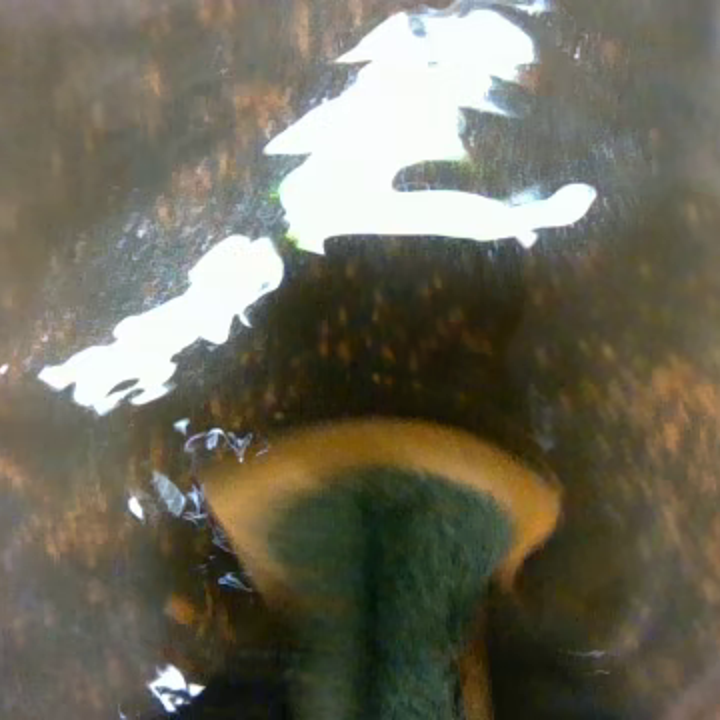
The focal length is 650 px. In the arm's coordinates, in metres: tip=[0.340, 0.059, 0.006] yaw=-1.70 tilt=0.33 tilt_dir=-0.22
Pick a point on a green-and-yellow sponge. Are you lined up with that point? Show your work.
Green-and-yellow sponge: at (387, 551)
Spot straight below the gripper: (388, 595)
Error right in the image: about -0.001 m
Error up in the image: about 0.014 m
Image right, in the arm's axes = (cos(yaw), sin(yaw)) = (cos(-1.70), sin(-1.70)) = (-0.129, -0.992)
Image up, in the arm's axes = (-sin(yaw), cos(yaw)) = (0.992, -0.129)
Move = error right * image right + error up * image up = -0.001 * (-0.129, -0.992) + 0.014 * (0.992, -0.129) = (0.014, -0.001) m
Goal = tip + move = (0.340, 0.059) + (0.014, -0.001) = (0.354, 0.058) m
Distance to move = sqrt(0.014^2 + (-0.001)^2) = 0.014 m
Lined up (within 0.02 m)? 0.014 < 0.02, so yes
